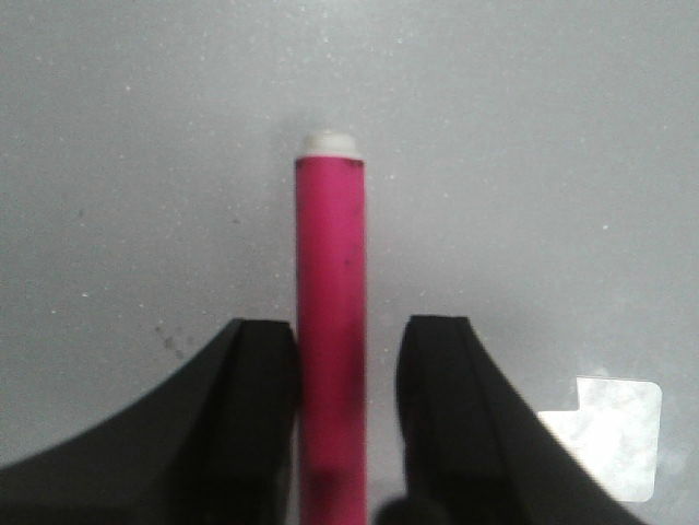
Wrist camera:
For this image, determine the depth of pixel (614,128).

Pixel (614,128) lies at roughly 12.9 cm from the camera.

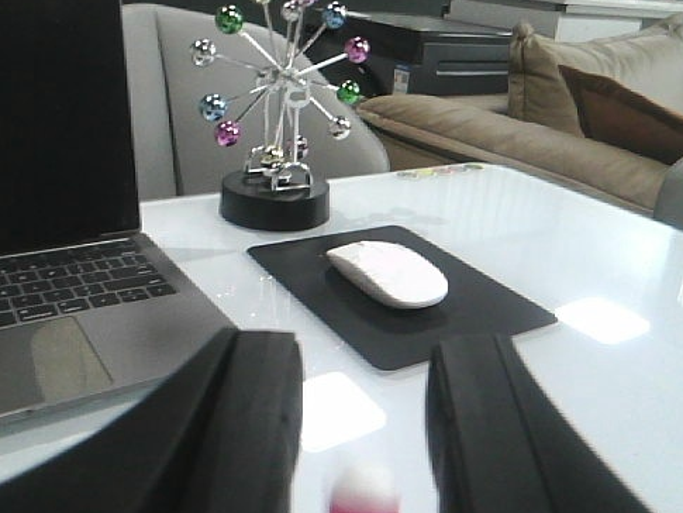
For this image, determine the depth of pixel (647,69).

Pixel (647,69) lies at roughly 196.8 cm from the camera.

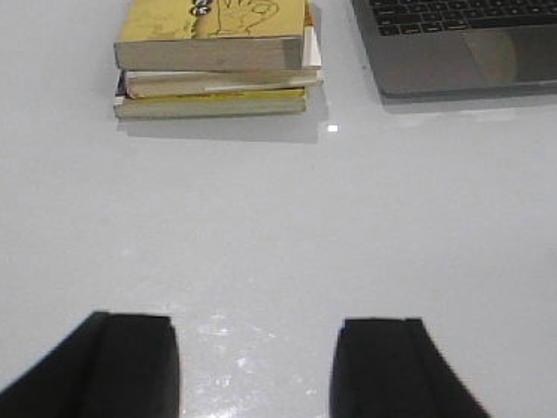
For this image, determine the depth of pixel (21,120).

Pixel (21,120) lies at roughly 59.0 cm from the camera.

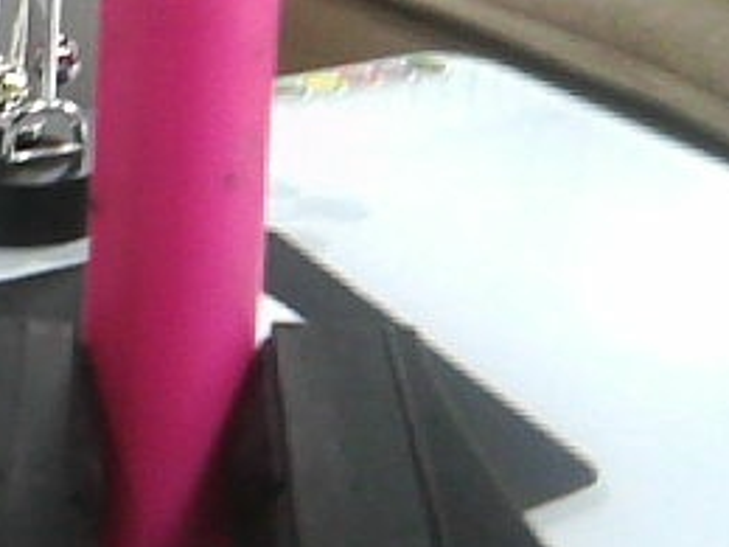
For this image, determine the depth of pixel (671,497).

Pixel (671,497) lies at roughly 51.2 cm from the camera.

